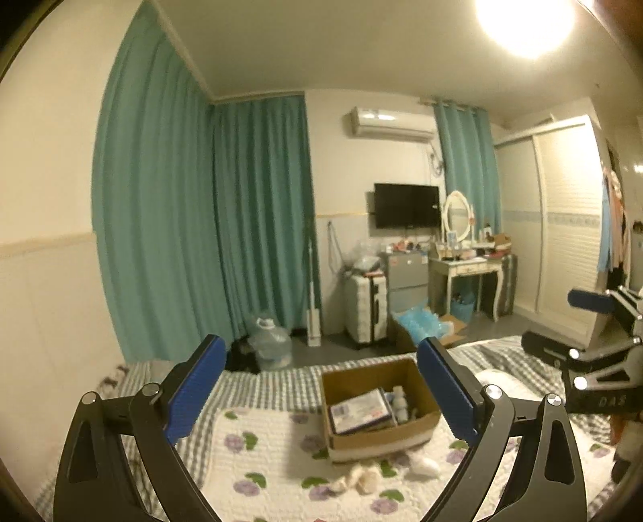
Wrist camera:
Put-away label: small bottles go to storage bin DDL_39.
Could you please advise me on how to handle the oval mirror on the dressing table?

Hold it gently by its frame and avoid pressing on or knocking the glass.

Depth to the point at (x=407, y=266), please. Use a full sentence.

From the viewpoint of this photo, the point at (x=407, y=266) is 6.3 ft away.

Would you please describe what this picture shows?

A bedroom is seen over two black and blue gripper jaws, with an open cardboard box on a floral quilt, teal curtains, a wall-mounted TV, a dressing table and a white wardrobe.

Which lies at the greater depth: the point at (x=189, y=418) or the point at (x=402, y=244)? Use a full sentence.

Comparing the point at (x=189, y=418) with the point at (x=402, y=244), the object at greater depth is the point at (x=402, y=244).

Of the point at (x=326, y=153) and the brown cardboard box near (x=422, y=432), which sits deeper in the scene? Use a full sentence.

Depth comparison of the point at (x=326, y=153) and the brown cardboard box near (x=422, y=432): the farther is the point at (x=326, y=153).

The brown cardboard box near (x=422, y=432) and the point at (x=402, y=244): distance? Use a full sentence.

The distance of the brown cardboard box near (x=422, y=432) from the point at (x=402, y=244) is about 6.3 ft.

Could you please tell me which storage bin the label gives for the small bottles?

The label says the small bottles go to storage bin DDL_39.

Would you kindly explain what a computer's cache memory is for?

It keeps frequently used data close to the processor so that it can be accessed faster.

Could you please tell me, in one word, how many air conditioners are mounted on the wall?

One

